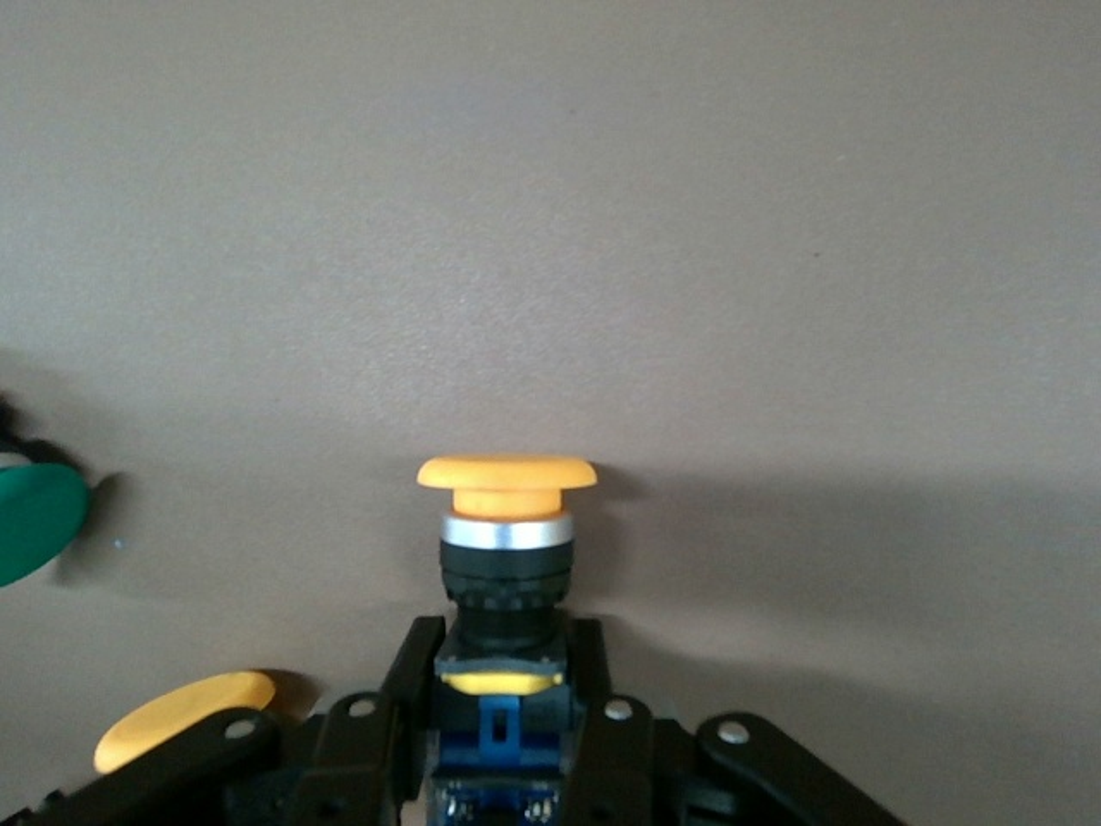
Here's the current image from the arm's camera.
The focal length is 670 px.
The physical width of the yellow-capped button near [499, 486] comes out to 1.4cm.
Taking its longest dimension, the yellow-capped button near [499, 486] measures about 3.0cm.
In this image, the depth of the yellow button near [178, 709] is roughly 15.9cm.
The distance of the yellow-capped button near [499, 486] from the yellow button near [178, 709] is about 10.1cm.
